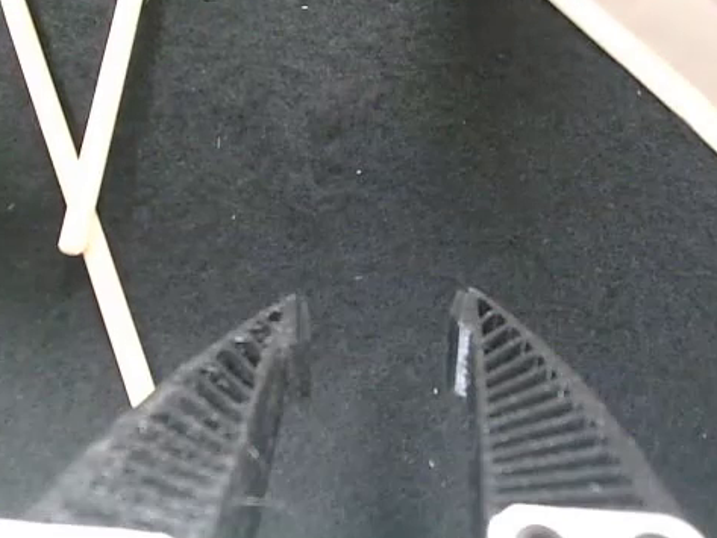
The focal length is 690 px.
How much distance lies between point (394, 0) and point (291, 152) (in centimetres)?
5.4

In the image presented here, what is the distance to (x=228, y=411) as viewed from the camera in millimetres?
94

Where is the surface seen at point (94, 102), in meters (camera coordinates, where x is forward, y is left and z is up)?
(0.169, 0.065, 0.041)

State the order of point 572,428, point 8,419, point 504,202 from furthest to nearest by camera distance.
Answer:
1. point 504,202
2. point 8,419
3. point 572,428

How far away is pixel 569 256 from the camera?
179mm

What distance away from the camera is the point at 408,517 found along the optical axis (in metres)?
0.160

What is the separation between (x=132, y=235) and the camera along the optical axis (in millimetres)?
164

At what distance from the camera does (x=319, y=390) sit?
6.42 inches

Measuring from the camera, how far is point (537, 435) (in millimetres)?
96

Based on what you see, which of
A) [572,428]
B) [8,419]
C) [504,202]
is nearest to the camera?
[572,428]

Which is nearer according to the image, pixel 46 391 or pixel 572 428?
pixel 572 428

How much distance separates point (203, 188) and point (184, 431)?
3.57 inches

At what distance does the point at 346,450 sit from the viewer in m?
0.161

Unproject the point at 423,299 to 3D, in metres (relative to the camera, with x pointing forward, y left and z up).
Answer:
(0.171, -0.016, -0.007)

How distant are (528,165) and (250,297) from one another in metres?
0.081

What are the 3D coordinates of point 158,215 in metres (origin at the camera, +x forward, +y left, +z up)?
(0.166, 0.048, 0.013)

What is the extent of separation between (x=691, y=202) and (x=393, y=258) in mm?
85

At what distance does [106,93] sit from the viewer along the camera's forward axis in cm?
17.0

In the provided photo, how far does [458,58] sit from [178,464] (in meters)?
0.140

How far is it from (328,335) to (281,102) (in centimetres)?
6.1

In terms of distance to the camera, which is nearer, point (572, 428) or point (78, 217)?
point (572, 428)

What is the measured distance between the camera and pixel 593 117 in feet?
0.619
